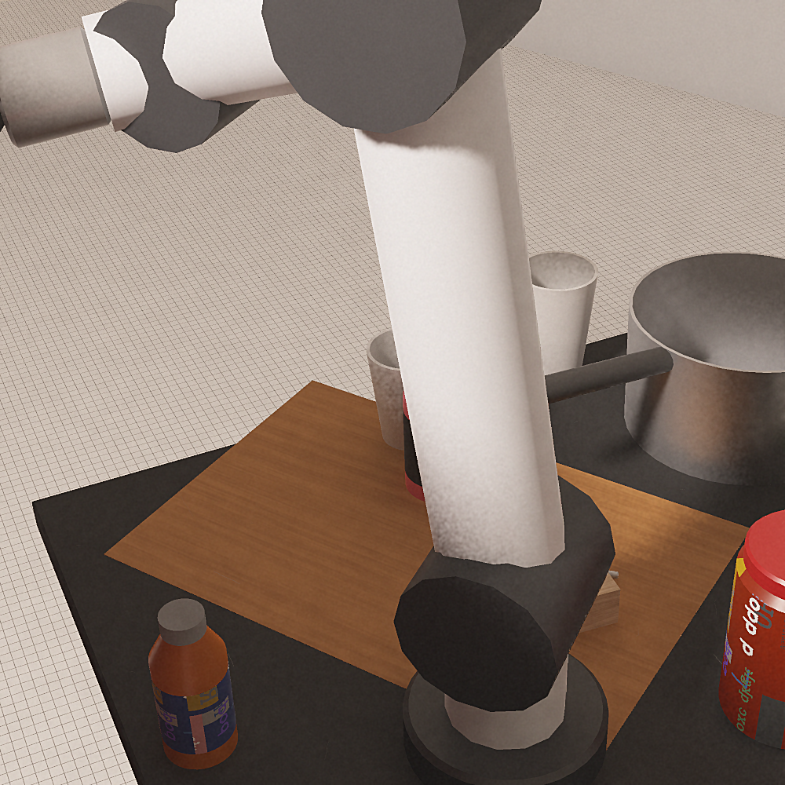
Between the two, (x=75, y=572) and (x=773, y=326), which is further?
(x=773, y=326)

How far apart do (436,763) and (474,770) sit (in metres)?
0.026

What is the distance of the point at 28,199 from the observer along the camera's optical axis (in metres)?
3.813

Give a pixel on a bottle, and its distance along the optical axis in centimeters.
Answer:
[192, 688], 90.2 centimeters

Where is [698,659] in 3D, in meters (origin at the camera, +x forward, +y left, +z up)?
(1.014, -0.220, -0.192)

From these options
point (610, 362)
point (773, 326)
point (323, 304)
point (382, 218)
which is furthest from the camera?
point (323, 304)

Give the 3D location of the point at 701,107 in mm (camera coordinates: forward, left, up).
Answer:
(4185, -918, 846)

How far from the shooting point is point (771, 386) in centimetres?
111.9

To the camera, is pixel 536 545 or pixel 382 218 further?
pixel 536 545

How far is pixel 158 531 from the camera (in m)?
1.152

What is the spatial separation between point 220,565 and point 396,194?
489mm

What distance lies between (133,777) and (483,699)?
1.422m

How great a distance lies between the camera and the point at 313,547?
112.9 cm

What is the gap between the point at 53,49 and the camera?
0.934 m

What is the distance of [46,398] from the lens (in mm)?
3012

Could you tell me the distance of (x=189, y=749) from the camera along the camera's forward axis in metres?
0.933

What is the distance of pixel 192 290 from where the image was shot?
11.083 ft

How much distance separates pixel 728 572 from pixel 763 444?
124 millimetres
